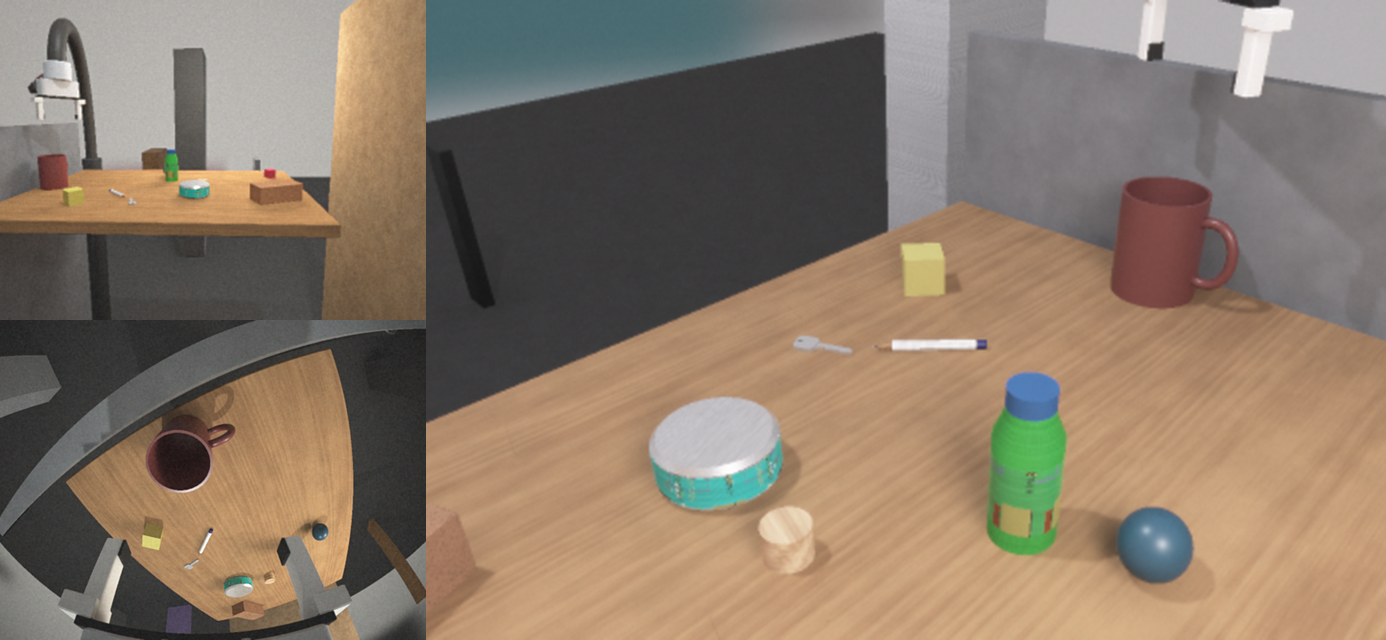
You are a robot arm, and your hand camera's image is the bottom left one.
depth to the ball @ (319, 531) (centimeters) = 38
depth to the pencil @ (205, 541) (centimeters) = 40
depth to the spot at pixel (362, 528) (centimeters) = 178
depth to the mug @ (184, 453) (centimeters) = 31
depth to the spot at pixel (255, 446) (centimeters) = 31
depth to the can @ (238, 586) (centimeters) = 46
